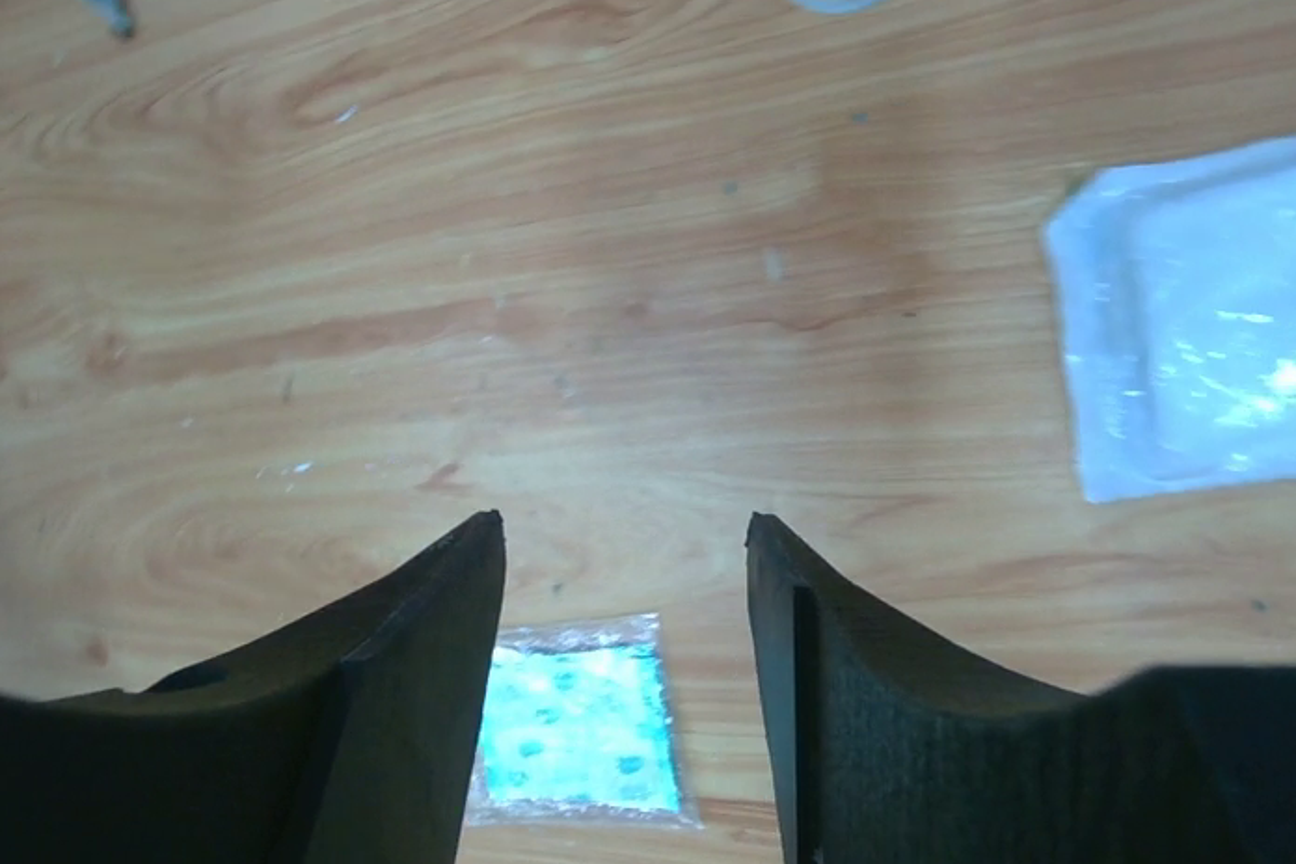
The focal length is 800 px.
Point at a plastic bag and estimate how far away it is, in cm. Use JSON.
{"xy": [1252, 261], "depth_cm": 21.0}
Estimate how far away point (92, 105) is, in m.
0.360
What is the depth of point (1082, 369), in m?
0.237
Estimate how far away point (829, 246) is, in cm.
25.9
